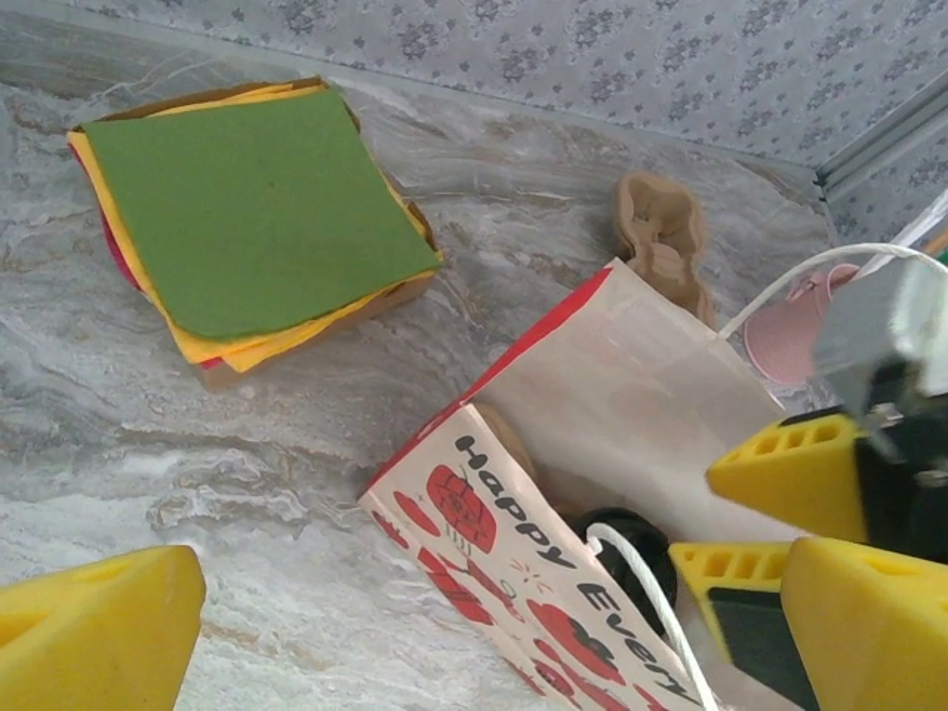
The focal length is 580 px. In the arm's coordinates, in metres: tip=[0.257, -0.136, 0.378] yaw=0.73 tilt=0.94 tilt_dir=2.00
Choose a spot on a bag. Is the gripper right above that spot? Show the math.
Bag: at (504, 548)
Going straight down, the gripper lands at: (293, 615)
Error right in the picture ≈ 0.072 m
Error up in the picture ≈ 0.025 m
Picture right, in the arm's axes = (cos(yaw), sin(yaw)) = (cos(0.73), sin(0.73)) = (0.745, 0.667)
Picture up, in the arm's axes = (-sin(yaw), cos(yaw)) = (-0.667, 0.745)
Move = error right · picture right + error up · picture up = 0.072 · (0.745, 0.667) + 0.025 · (-0.667, 0.745) = (0.037, 0.067) m
Goal = tip + move = (0.257, -0.136) + (0.037, 0.067) = (0.294, -0.069) m
Length of the move = √(0.037² + 0.067²) = 0.077 m
Lined up (within 0.02 m)? 0.077 ≥ 0.02, so no
